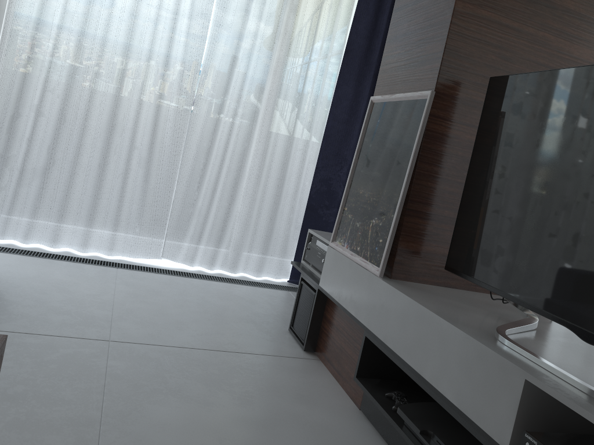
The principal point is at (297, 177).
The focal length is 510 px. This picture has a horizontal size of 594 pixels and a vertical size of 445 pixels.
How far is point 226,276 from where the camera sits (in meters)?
3.37

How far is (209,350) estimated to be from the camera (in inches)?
84.1

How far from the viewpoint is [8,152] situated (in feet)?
9.63

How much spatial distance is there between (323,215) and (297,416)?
1.91 meters

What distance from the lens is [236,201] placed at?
3.38 metres

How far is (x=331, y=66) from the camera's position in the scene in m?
3.53

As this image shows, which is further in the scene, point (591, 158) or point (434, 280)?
point (434, 280)

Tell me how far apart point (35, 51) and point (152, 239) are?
130 centimetres

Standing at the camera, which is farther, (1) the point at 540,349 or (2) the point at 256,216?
(2) the point at 256,216

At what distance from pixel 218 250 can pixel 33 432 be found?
6.68 ft

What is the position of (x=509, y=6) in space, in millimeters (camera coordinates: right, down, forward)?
(792, -637, 1915)

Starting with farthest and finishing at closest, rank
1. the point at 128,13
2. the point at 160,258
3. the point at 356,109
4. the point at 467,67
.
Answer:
the point at 356,109 → the point at 160,258 → the point at 128,13 → the point at 467,67

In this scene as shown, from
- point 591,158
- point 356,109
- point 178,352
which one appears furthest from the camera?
point 356,109

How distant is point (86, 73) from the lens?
3062mm

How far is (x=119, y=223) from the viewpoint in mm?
3176

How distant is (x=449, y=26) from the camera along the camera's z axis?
6.06 ft

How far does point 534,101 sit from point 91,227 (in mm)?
2560

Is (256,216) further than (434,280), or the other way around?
(256,216)

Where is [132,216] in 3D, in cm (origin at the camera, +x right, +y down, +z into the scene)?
(-103, 25, 322)

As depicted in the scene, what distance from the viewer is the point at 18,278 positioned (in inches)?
96.9

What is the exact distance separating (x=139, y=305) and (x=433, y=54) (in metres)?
1.76

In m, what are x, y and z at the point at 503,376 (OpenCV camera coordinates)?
(0.49, 0.47, 1.22)

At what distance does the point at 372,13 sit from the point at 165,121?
1.61m
